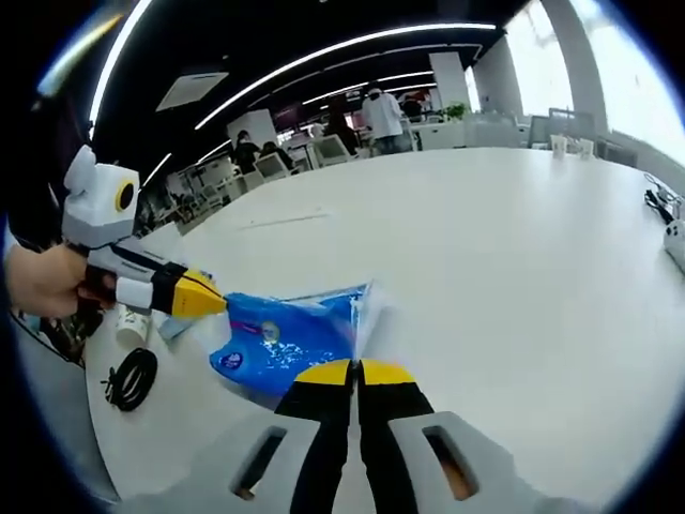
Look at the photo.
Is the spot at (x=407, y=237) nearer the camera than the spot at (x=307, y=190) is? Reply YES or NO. YES
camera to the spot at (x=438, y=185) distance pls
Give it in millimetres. 419 millimetres
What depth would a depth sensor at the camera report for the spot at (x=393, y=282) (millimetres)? 217 millimetres
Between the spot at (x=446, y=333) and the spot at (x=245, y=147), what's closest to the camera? The spot at (x=446, y=333)
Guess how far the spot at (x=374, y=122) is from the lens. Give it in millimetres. 2254 millimetres
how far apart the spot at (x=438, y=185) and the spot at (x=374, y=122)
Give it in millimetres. 2335 millimetres
